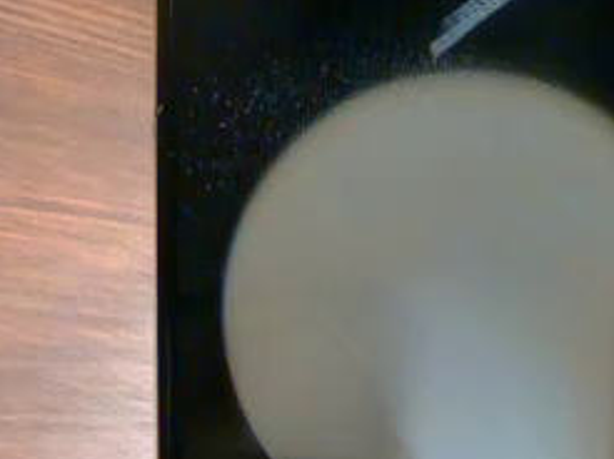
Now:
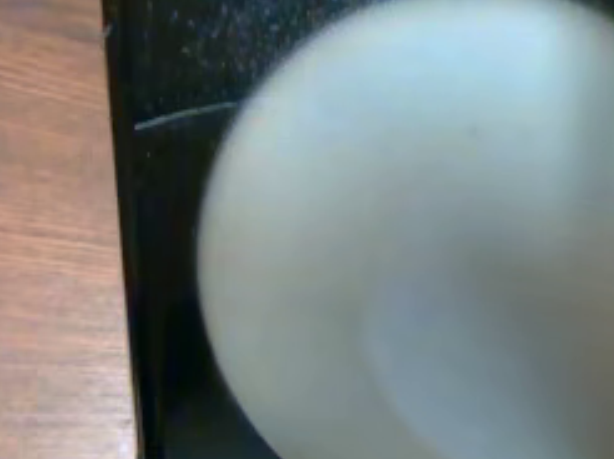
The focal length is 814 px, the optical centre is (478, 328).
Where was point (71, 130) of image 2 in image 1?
[77, 77]
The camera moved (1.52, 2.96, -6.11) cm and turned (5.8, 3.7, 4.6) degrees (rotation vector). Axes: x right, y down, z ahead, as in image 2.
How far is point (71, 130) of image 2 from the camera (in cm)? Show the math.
In image 1: (77, 77)
Lens distortion: small
Without the rotation = (77, 77) rotated by (-5.8, -3.7, -4.6) degrees = (4, 193)
Shift in x = 4 - 71 = -67 px
Pixels from centre = 4 - 478 = -474 px
Depth = (focal length × move right - pixels from centre × move ahead) / shift = (814 × 1.52 - (-474) × (-6.11)) / (-67) = (1237.28 - 2896.14) / (-67) = -1658.86 / (-67) = 24.8 cm
